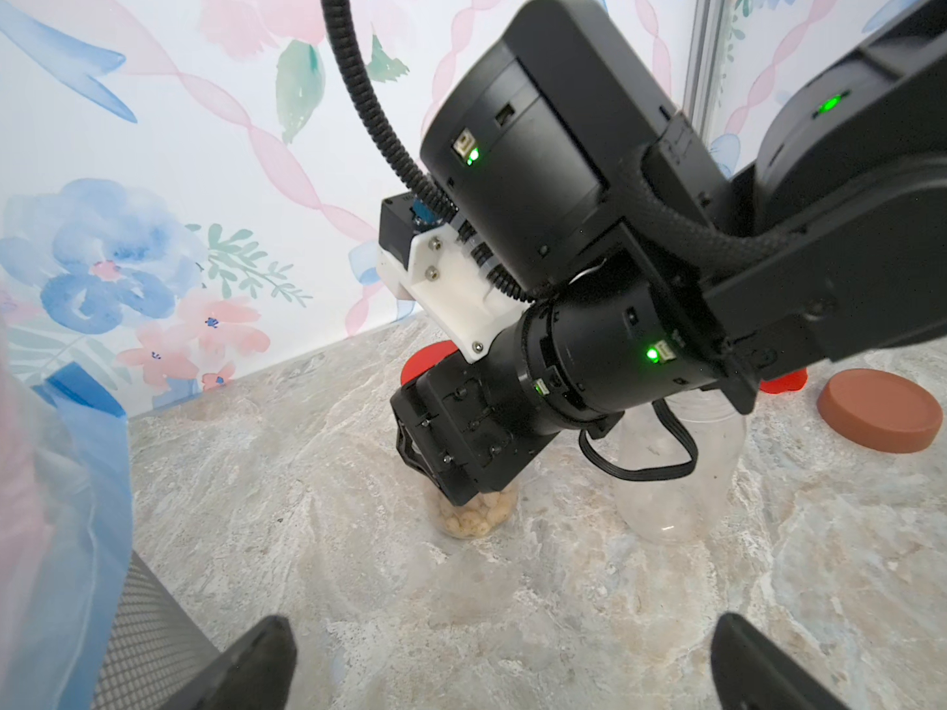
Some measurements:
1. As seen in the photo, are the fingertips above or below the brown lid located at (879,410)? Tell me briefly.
In the photo, the fingertips are below the brown lid located at (879,410).
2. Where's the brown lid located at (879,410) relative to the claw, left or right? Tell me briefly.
Right for the brown lid located at (879,410).
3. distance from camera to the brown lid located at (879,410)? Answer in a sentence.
That's 36.3cm.
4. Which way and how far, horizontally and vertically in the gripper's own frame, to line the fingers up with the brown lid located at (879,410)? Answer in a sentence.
It's 31.3cm to the right and 9.5cm down.
